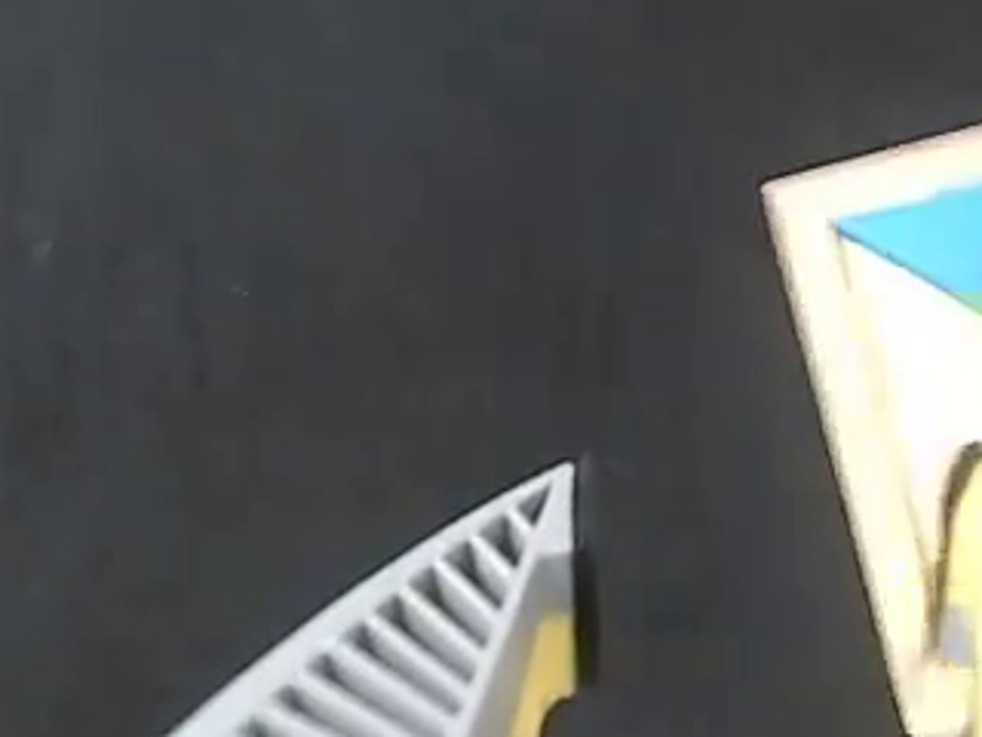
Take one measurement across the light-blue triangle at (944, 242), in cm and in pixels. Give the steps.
Physical size ≈ 2.2 cm
Edge pixels: (934, 197), (957, 296)
Size in the image = sqrt((957 - 934)^2 + (296 - 197)^2) = 102 px
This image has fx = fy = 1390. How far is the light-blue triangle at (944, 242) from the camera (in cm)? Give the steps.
Distance from the camera = focal length * physical size / size in the image = 1390 * 2.2 / 102 = 30.0 cm
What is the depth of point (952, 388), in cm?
29.9
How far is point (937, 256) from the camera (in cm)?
30.2
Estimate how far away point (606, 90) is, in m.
0.323
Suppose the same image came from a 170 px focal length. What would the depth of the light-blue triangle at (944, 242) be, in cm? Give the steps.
Distance from the camera = focal length * physical size / size in the image = 170 * 2.2 / 102 = 3.7 cm
